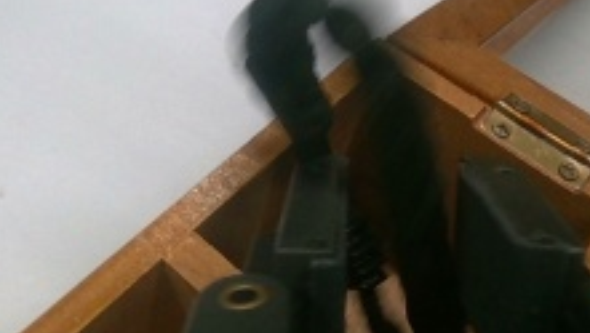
Of the brass hinge at <540, 139> and point <78, 129>, the lower depth value goes to the brass hinge at <540, 139>.
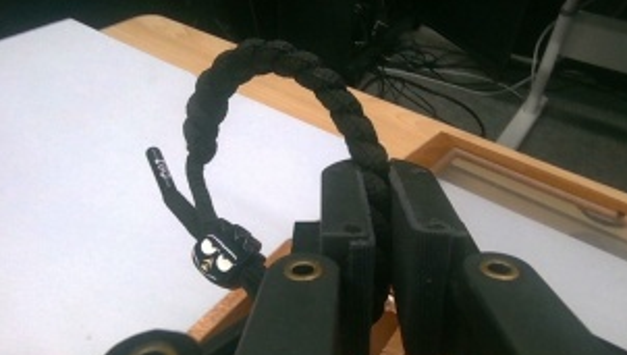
Of the small black bead at <223, 256> and point <277, 32>, the lower depth value goes to the small black bead at <223, 256>.
